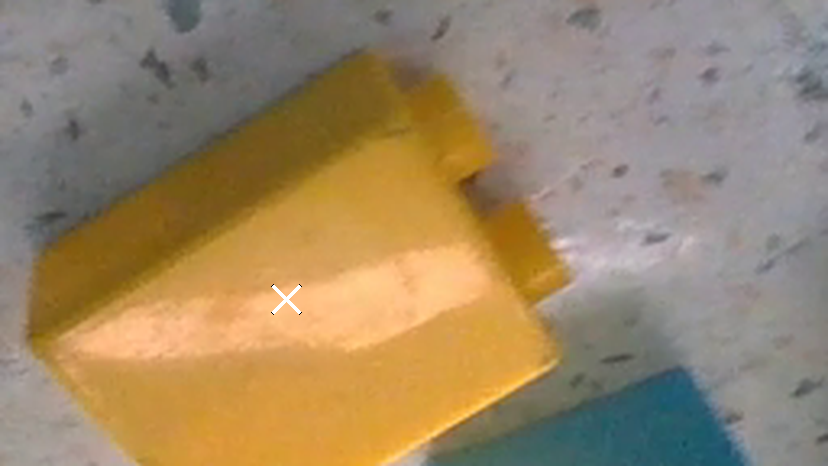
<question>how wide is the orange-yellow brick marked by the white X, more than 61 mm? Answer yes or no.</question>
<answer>No.</answer>
